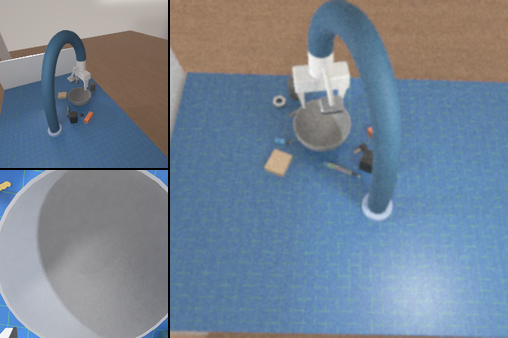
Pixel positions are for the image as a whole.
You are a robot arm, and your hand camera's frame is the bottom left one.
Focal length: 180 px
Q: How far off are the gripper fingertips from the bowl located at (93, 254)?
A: approx 13.8 cm
